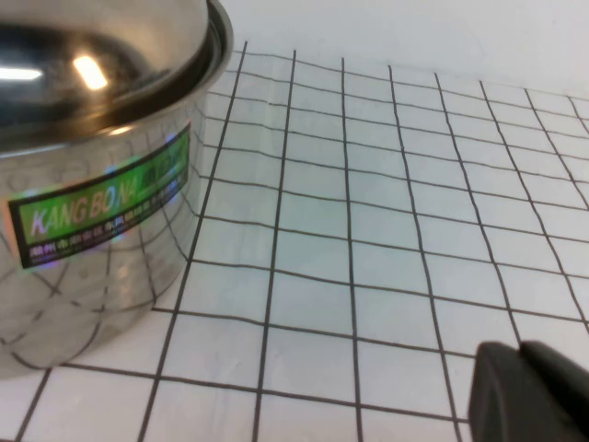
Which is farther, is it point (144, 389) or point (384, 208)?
point (384, 208)

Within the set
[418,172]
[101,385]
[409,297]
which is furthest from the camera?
[418,172]

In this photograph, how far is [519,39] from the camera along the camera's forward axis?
59.4cm

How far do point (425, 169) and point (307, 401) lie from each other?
258 millimetres

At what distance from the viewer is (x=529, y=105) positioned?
60.8 centimetres

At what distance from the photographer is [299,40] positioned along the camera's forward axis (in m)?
0.594

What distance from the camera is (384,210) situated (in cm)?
42.6

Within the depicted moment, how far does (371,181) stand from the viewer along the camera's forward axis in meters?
0.451

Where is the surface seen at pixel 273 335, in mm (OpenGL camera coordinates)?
(-11, -59, -318)

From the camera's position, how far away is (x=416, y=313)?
1.158ft

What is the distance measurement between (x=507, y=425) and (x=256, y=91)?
0.470 m

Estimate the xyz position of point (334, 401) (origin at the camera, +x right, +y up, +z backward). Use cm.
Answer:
(2.2, -8.9, -29.5)

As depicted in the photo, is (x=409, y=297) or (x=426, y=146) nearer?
(x=409, y=297)

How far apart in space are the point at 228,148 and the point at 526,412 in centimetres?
38.3

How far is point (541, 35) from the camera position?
0.590m

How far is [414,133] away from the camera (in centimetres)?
52.0

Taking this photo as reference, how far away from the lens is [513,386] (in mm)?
95

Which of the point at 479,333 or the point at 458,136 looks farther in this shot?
the point at 458,136

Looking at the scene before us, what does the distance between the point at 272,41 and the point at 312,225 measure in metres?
0.281

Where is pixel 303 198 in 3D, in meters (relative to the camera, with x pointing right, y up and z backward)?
(0.008, 0.026, -0.418)

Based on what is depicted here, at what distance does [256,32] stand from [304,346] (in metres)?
0.387

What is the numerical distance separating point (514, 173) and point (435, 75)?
0.179 meters

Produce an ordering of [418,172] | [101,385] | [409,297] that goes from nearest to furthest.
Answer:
[101,385] → [409,297] → [418,172]
